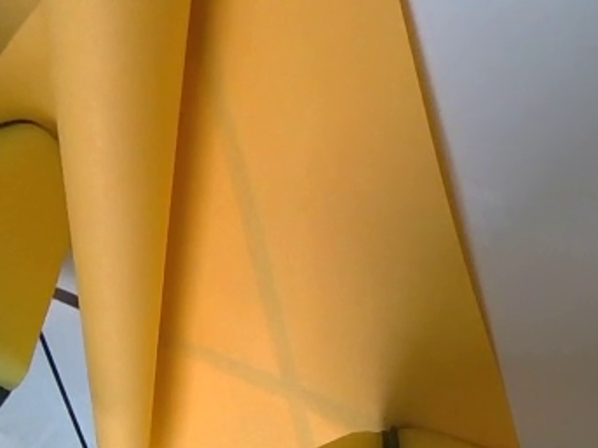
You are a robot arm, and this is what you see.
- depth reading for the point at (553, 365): 69 mm.
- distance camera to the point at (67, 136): 89 mm.
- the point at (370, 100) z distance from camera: 72 mm.
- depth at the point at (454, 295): 74 mm.
